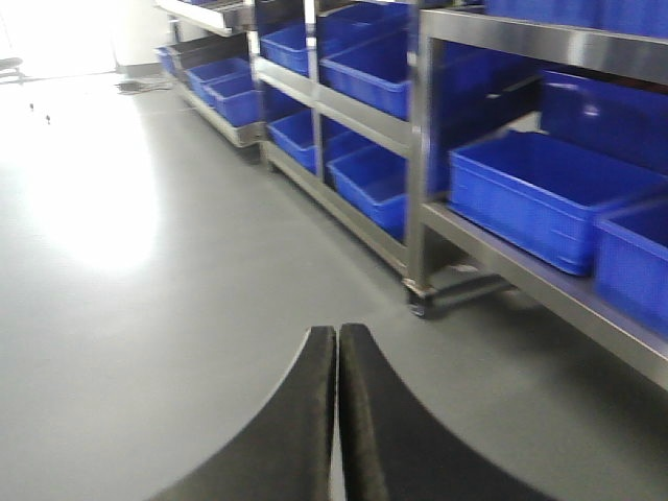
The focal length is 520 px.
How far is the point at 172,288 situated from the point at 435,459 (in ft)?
6.039

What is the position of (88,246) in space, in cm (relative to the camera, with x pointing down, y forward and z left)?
(4.2, 211.0, 99.0)

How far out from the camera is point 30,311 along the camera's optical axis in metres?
1.725

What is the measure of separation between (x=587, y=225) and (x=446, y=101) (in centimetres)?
51.3

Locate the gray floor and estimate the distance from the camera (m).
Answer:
(157, 313), 1.682 m

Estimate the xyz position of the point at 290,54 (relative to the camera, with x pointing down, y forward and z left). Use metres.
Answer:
(-0.744, 2.118, 0.170)

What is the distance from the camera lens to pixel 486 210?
1298 mm

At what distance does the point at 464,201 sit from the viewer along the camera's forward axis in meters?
1.368

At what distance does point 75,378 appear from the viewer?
1.427m

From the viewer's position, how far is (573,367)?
1.420 m

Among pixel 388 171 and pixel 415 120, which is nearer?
pixel 415 120

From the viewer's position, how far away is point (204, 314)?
1.669m

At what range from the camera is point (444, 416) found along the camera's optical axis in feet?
4.195

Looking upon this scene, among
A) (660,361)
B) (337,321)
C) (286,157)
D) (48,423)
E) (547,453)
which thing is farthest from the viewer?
(286,157)

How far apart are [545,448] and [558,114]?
2.844ft

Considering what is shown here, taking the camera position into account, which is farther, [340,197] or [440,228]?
[340,197]

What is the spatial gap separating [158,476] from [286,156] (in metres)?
1.602

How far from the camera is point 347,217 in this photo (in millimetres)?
1978
